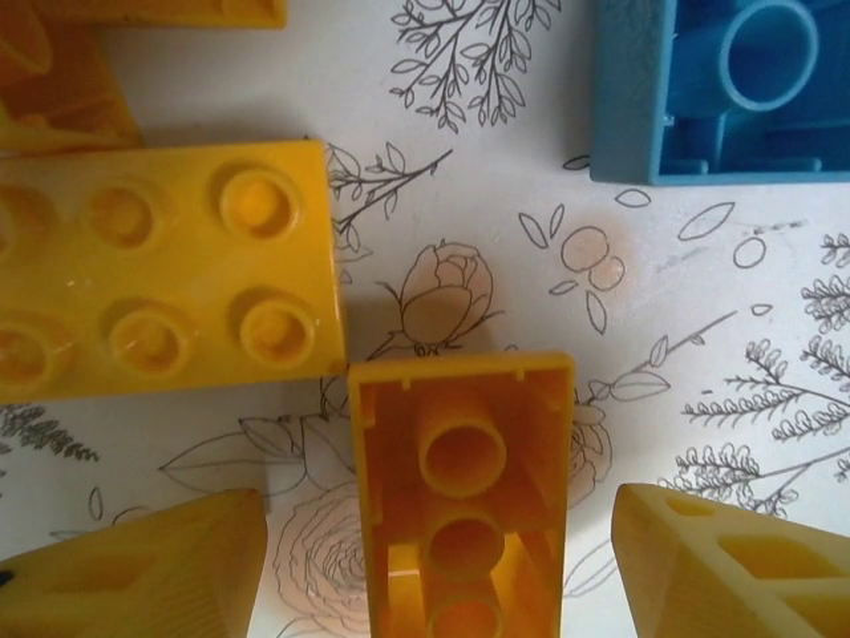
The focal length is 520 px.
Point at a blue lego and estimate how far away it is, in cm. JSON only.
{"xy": [719, 92], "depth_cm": 6.6}
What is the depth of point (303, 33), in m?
0.078
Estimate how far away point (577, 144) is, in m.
0.087
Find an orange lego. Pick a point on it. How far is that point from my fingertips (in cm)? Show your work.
Where the fingertips would meet: at (439, 509), depth ≈ 9.4 cm
Orange lego: at (461, 437), depth ≈ 8.2 cm
Forward = object depth − fingertip depth = 8.2 − 9.4 = -1.2 cm
Right of the fingertips ≈ 0.3 cm
Down from the fingertips ≈ -1.6 cm
Distance = √(forward² + right² + down²) = √((-1.2)² + 0.3² + (-1.6)²) = 2.0 cm
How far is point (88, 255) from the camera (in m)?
0.063
